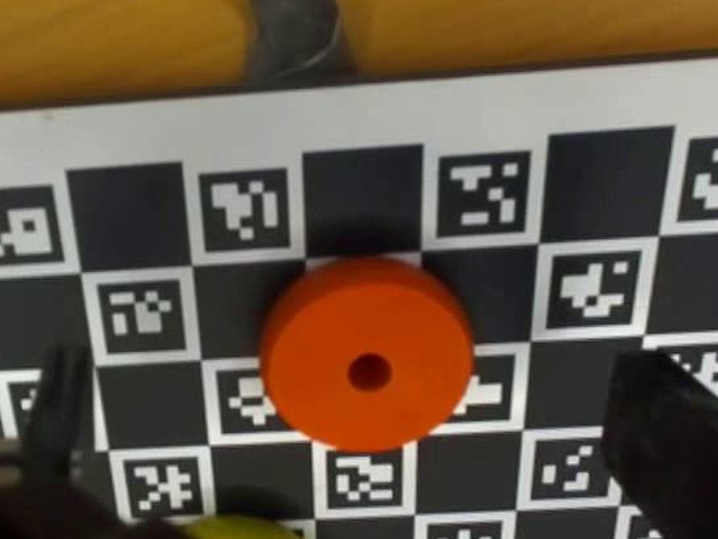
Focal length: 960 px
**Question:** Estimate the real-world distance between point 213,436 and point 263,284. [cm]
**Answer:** 3.5 cm

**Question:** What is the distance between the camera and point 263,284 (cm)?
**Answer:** 17.1 cm

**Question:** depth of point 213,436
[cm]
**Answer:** 18.6 cm

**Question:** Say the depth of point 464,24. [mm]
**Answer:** 175 mm

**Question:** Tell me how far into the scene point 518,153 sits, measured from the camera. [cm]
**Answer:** 16.6 cm

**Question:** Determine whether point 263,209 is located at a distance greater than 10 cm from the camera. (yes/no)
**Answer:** yes

